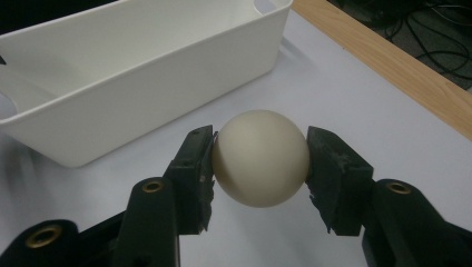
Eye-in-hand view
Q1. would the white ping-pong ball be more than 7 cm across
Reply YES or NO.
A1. NO

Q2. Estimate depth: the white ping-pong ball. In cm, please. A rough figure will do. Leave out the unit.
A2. 9

